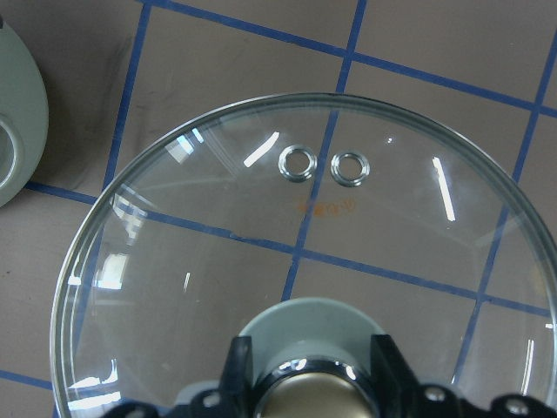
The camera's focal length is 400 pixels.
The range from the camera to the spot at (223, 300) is 46.4 centimeters.
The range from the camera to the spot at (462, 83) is 47.2 centimeters.
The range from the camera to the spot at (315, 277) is 48.9 centimeters.
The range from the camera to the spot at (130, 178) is 20.8 centimeters.
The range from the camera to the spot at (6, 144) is 40.4 centimeters.
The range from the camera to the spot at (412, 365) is 44.4 centimeters.
